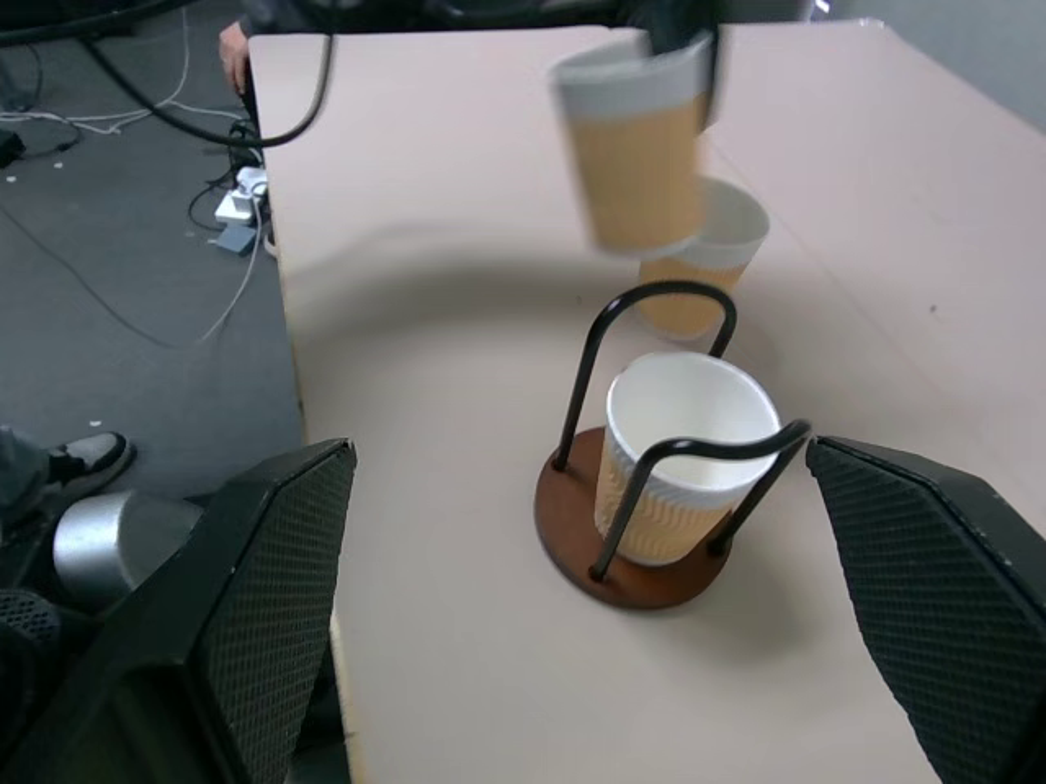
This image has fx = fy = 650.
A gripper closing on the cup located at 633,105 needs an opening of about 5.2 cm.
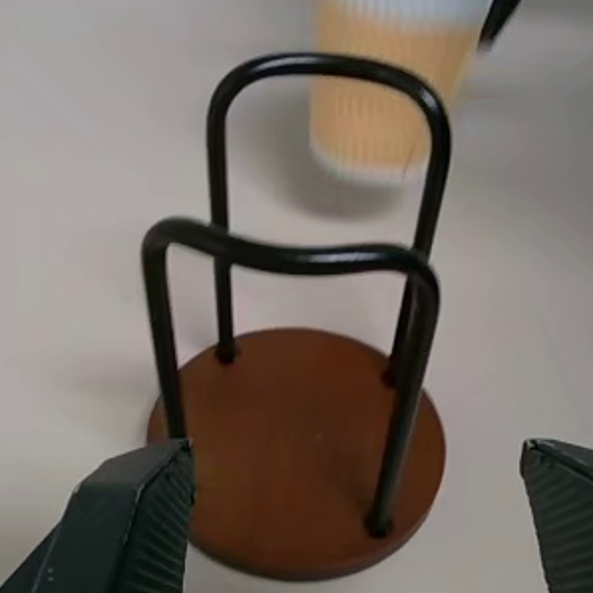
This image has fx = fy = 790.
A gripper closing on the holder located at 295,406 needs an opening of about 6.8 cm.
